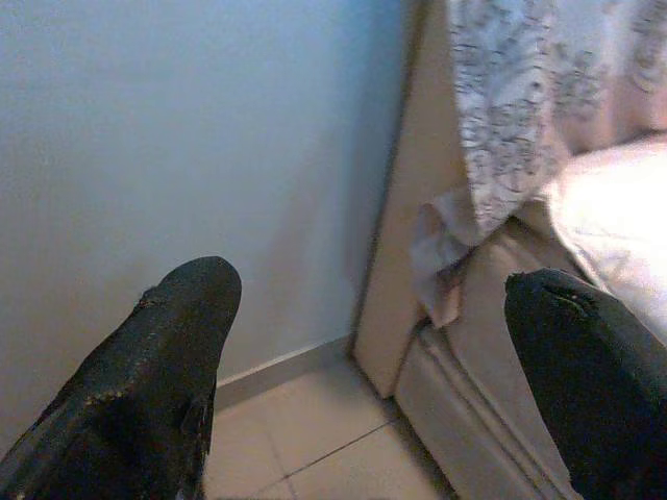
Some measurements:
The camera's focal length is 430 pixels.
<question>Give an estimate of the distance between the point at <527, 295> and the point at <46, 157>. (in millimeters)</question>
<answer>506</answer>
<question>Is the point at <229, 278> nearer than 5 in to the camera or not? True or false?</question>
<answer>True.</answer>
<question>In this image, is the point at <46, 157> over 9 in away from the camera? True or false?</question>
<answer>True.</answer>
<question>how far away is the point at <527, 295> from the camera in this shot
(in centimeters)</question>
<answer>9.2</answer>
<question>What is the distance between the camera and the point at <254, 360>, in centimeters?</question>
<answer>83.3</answer>
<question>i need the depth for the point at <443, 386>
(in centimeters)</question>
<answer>77.2</answer>
